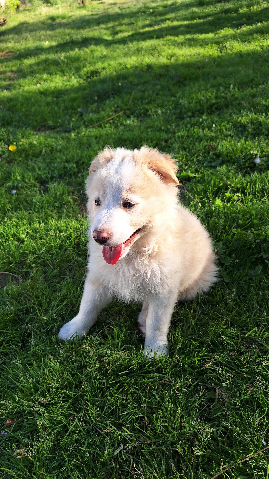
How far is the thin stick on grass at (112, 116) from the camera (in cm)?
144.2
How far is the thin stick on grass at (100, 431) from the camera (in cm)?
64.9
